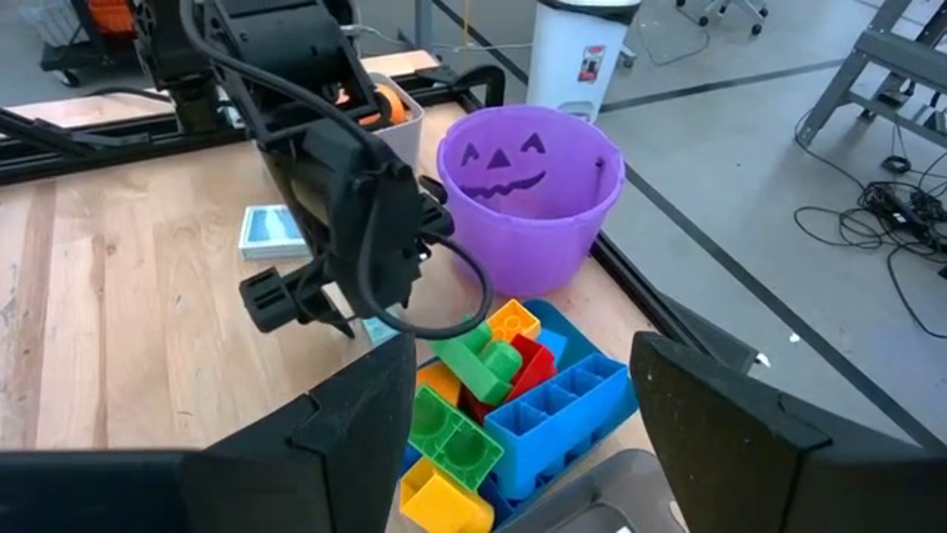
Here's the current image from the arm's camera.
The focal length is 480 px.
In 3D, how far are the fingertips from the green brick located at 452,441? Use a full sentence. Right now, the green brick located at 452,441 is 0.201 metres from the gripper tips.
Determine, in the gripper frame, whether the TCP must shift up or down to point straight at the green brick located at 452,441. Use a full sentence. For pointing at the green brick located at 452,441, the required vertical shift in gripper coordinates is down.
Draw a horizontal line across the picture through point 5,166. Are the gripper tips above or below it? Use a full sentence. The gripper tips appear below point 5,166 in the picture.
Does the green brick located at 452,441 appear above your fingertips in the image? No.
